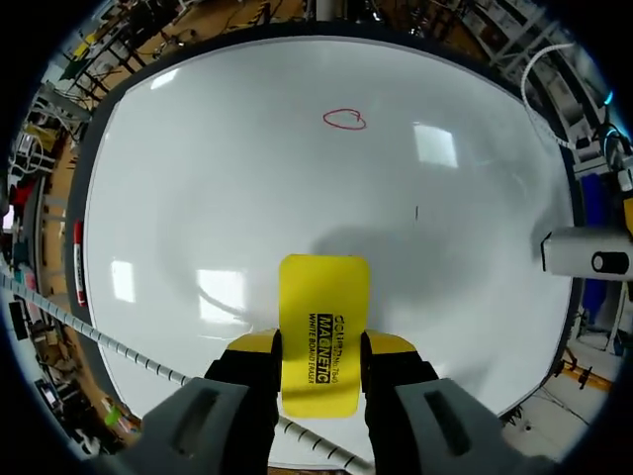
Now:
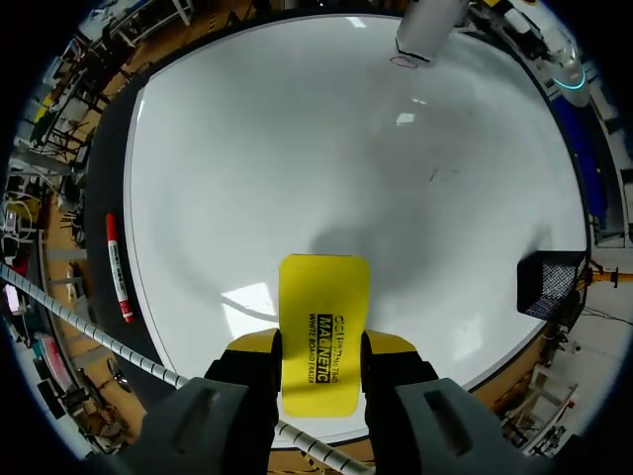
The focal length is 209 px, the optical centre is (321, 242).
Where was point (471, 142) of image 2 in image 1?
[386, 264]
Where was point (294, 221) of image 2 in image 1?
[161, 298]
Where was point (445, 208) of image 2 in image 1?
hidden
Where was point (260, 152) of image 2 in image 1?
[150, 229]
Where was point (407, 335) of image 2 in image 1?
hidden
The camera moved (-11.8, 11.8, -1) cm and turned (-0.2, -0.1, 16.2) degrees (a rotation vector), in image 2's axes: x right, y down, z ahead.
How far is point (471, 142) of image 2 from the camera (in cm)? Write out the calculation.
In image 1: (386, 264)
Lens distortion: too large to triangulate
Depth ≈ 17.6 cm
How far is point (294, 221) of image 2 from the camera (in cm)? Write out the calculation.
In image 1: (161, 298)
Lens distortion: too large to triangulate
Depth ≈ 17.2 cm
